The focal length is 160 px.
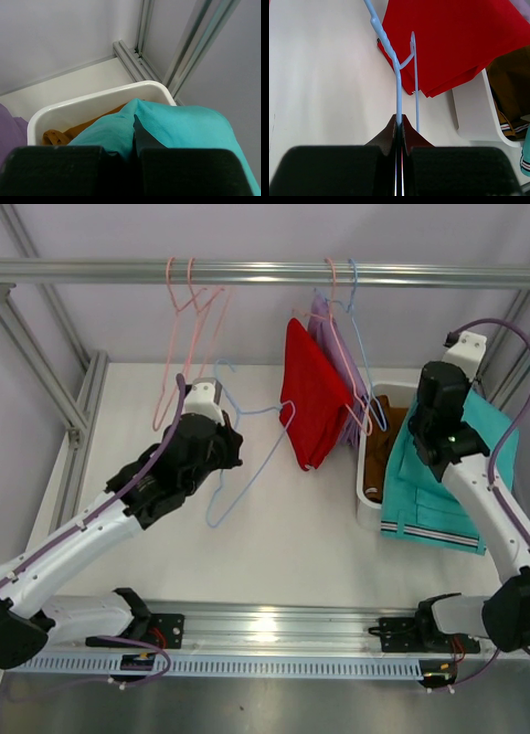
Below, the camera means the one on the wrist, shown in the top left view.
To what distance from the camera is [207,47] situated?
0.821 feet

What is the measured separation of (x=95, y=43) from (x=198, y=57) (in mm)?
373

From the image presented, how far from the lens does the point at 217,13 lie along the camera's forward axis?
0.644 feet

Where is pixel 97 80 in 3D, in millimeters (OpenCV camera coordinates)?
(-111, -59, 541)

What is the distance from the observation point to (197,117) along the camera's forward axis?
0.516 ft

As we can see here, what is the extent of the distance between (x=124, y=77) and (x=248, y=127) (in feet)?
1.234

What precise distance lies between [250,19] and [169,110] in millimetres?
259

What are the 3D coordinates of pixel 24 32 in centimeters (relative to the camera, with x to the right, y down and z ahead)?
(-26.5, -16.3, 40.1)

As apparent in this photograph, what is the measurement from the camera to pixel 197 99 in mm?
479

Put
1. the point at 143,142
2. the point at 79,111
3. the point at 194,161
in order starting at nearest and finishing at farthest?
the point at 194,161 < the point at 143,142 < the point at 79,111

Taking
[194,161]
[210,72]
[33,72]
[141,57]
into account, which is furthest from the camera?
[141,57]

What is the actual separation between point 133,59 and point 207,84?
0.252m

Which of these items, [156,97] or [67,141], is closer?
[67,141]

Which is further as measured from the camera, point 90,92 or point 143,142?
point 90,92

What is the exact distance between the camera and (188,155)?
32 millimetres

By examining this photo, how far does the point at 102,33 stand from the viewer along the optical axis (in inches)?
20.62

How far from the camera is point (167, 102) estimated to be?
32.8cm

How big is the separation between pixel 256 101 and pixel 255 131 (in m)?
0.077

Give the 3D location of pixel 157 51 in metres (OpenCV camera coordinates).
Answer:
(0.097, -0.166, 0.572)

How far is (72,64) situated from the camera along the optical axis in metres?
0.558

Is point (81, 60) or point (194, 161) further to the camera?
point (81, 60)

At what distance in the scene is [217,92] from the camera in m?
0.402

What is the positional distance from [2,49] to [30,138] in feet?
0.922
